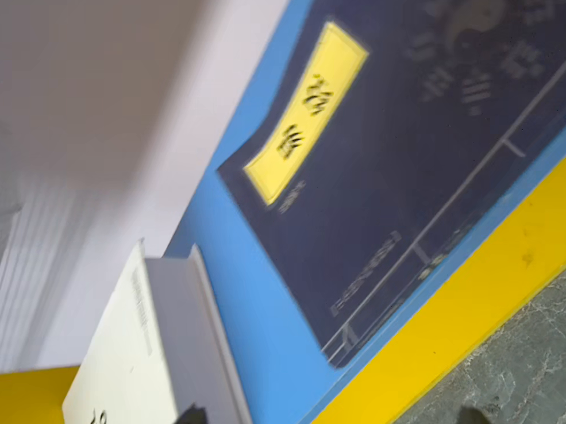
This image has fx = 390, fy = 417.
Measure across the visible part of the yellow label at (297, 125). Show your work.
Physical size ≈ 10.1 cm
Opposite edges: (259, 193), (348, 35)
Size in the image = √((348 - 259)² + (193 - 35)²) = 181 px
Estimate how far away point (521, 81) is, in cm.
13.1
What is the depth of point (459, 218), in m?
0.142
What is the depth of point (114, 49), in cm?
38.8
